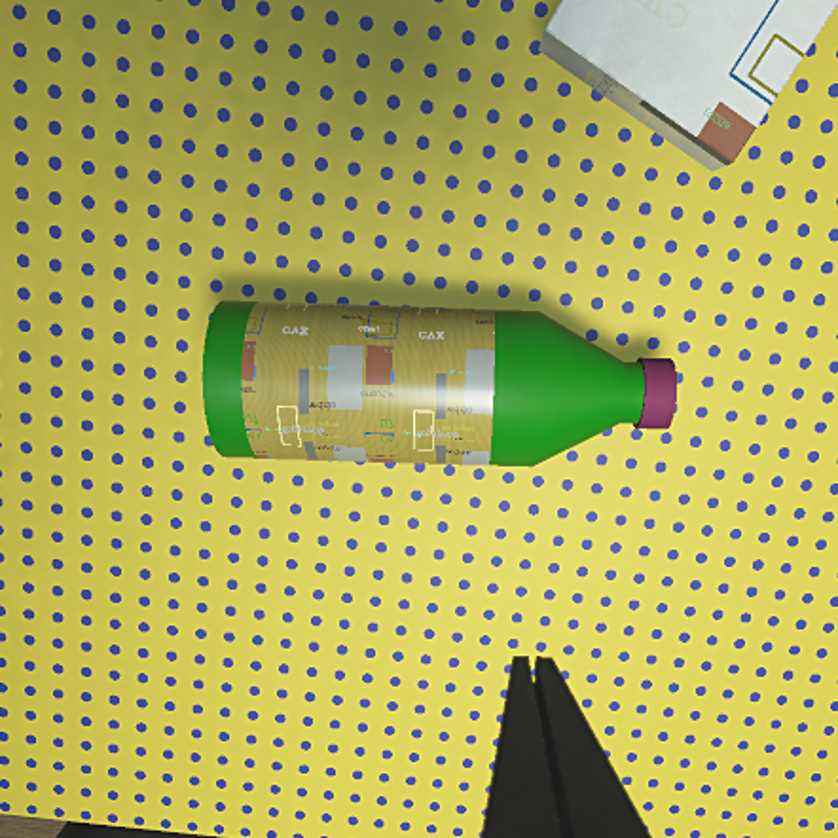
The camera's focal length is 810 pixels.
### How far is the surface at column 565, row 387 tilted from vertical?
roughly 60 deg

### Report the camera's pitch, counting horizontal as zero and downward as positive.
roughly 79 deg

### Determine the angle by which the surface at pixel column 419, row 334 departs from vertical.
roughly 44 deg

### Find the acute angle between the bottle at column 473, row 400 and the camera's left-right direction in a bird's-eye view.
roughly 1 deg

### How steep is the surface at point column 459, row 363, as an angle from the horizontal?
roughly 25 deg

